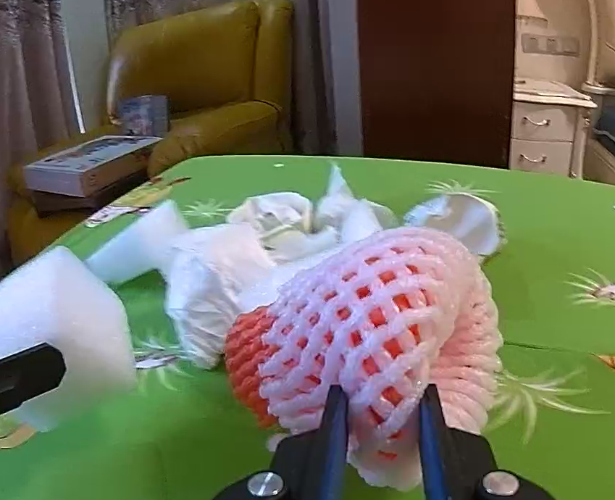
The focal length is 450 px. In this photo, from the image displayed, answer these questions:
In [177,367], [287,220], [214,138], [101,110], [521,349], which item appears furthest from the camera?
[101,110]

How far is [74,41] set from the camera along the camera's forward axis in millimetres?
1570

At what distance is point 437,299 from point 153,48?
179.0 cm

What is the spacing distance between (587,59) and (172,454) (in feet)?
6.592

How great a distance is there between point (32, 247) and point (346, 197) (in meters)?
1.261

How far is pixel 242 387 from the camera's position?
0.148 meters

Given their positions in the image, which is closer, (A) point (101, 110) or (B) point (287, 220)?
(B) point (287, 220)

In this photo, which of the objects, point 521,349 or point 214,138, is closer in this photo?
point 521,349

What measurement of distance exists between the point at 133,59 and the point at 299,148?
815 millimetres

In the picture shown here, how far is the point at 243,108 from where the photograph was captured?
1.338 m

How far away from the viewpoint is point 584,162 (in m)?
1.532

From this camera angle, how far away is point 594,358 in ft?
0.670

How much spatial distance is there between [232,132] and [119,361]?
1.103 m

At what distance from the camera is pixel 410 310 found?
0.375 ft

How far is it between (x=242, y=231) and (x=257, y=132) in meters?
1.160

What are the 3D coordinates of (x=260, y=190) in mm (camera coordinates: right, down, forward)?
(-53, -65, 488)

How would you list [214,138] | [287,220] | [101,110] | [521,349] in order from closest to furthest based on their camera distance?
1. [521,349]
2. [287,220]
3. [214,138]
4. [101,110]

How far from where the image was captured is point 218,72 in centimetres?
152.8

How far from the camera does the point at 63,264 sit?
6.92 inches

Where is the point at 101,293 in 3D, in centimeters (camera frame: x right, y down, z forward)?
(-9.2, 1.7, 18.3)

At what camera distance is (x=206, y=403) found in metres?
0.226

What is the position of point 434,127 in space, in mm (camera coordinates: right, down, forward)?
(218, -221, 750)

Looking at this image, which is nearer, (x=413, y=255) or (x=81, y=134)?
(x=413, y=255)
